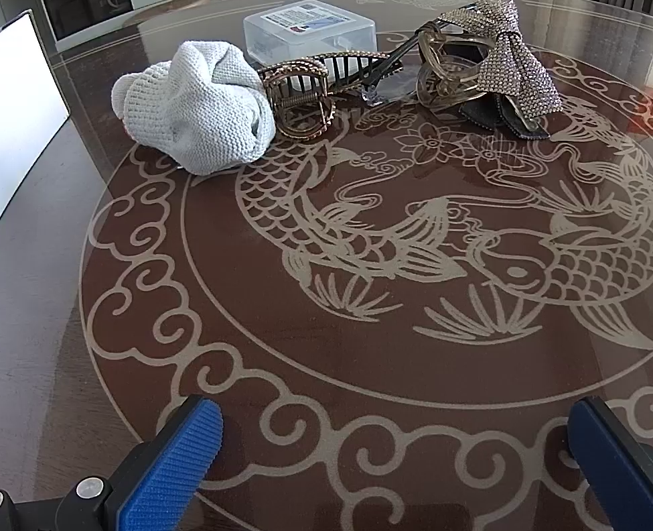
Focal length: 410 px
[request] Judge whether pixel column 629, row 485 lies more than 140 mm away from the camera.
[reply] no
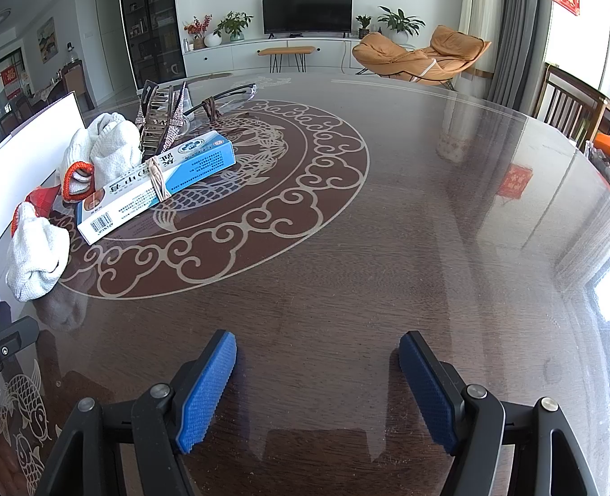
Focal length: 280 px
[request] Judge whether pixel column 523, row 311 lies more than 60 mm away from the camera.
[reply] yes
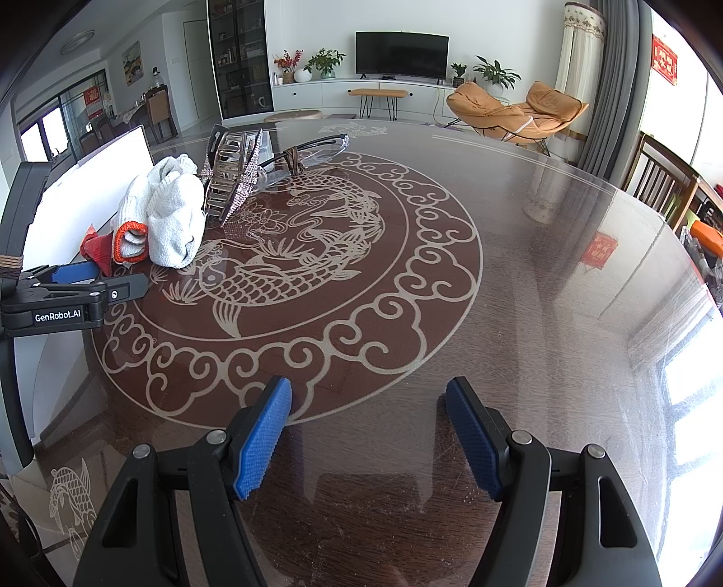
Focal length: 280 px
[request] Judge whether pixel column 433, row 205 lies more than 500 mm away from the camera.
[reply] no
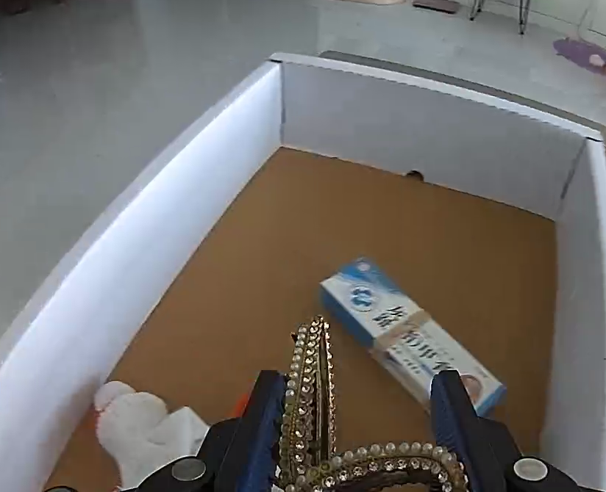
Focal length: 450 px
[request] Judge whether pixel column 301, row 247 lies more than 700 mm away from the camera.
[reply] no
